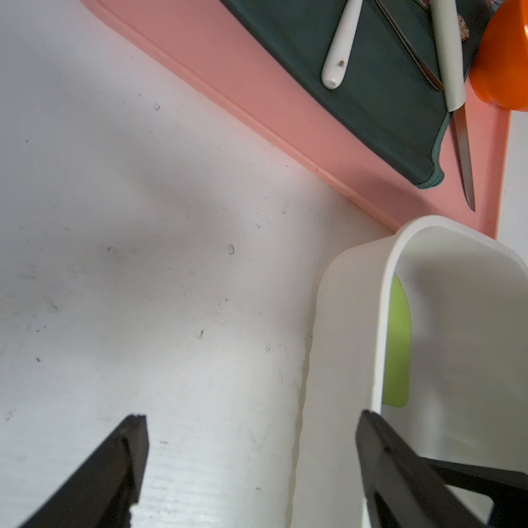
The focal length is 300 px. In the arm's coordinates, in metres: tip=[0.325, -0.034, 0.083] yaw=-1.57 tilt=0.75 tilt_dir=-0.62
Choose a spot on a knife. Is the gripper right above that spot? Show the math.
Knife: pixel (447, 64)
Spot straight below the gripper: (190, 375)
Error right in the image: about 0.227 m
Error up in the image: about 0.232 m
Image right, in the arm's axes = (cos(yaw), sin(yaw)) = (cos(-1.57), sin(-1.57)) = (0.001, -1.000)
Image up, in the arm's axes = (-sin(yaw), cos(yaw)) = (1.000, 0.001)
Move = error right * image right + error up * image up = 0.227 * (0.001, -1.000) + 0.232 * (1.000, 0.001) = (0.232, -0.227) m
Target = tip + move = (0.325, -0.034) + (0.232, -0.227) = (0.557, -0.261) m
Distance to move = sqrt(0.232^2 + (-0.227)^2) = 0.325 m
Lined up (within 0.02 m)? 0.325 >= 0.02, so no
